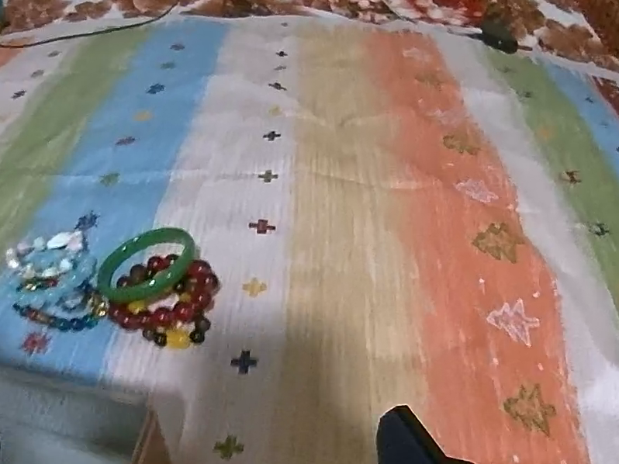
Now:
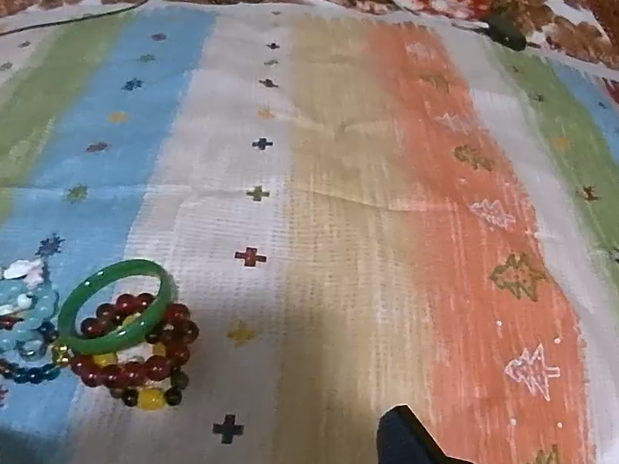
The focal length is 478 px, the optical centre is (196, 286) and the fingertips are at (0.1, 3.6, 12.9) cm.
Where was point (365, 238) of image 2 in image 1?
[360, 210]
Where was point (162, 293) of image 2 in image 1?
[187, 253]
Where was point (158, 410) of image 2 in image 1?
[184, 348]
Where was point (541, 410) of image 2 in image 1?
[522, 354]
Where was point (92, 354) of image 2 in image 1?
[127, 303]
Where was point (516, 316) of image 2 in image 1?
[497, 275]
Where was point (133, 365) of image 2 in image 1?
[162, 309]
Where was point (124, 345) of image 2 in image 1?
[155, 295]
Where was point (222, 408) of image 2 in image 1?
[238, 346]
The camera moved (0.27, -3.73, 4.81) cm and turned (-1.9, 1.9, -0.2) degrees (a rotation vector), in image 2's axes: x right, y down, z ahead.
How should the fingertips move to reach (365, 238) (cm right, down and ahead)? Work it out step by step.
In image 1: (360, 210)
Lens distortion: small
Corrected for the turn = (360, 210) rotated by (1.9, -1.9, 0.2) degrees = (344, 195)
Shift in y = 195 - 238 = -43 px
Pixels from centre = 195 - 286 = -91 px
Depth = (focal length · move down - pixels from centre · move ahead) / shift = (478 · (-3.73) - (-91) · 4.81) / (-43) = (-1782.94 - (-437.71)) / (-43) = -1345.23 / (-43) = 31.3 cm
Right of the camera ≈ 11.6 cm
Down from the camera ≈ -3.3 cm
From the fingertips = (right, down, depth) - fingertips = (11.6, -3.3, 31.3) - (0.1, 3.6, 12.9) = (11.5, -6.9, 18.4) cm
If I closed now, would that point be between the fingertips? no
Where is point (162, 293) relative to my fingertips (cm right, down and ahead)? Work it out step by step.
In image 1: (187, 253)
Lens distortion: small
Corrected for the turn = (187, 253) rotated by (1.9, -1.9, 0.2) degrees = (171, 237)
Shift in y = 237 - 293 = -56 px
Pixels from centre = 237 - 286 = -49 px
Depth = (focal length · move down - pixels from centre · move ahead) / shift = (478 · (-3.73) - (-49) · 4.81) / (-56) = (-1782.94 - (-235.69)) / (-56) = -1547.25 / (-56) = 27.6 cm
Right of the camera = (x - centre x) · depth / focal length = (162 - 196) · 27.6 / 478 = -2.0 cm
Down from the camera = (y - centre y) · depth / focal length = (293 - 286) · 27.6 / 478 = 0.4 cm
From the fingertips = (right, down, depth) - fingertips = (-2.0, 0.4, 27.6) - (0.1, 3.6, 12.9) = (-2.1, -3.2, 14.7) cm
If I closed now, would that point be between the fingertips? no
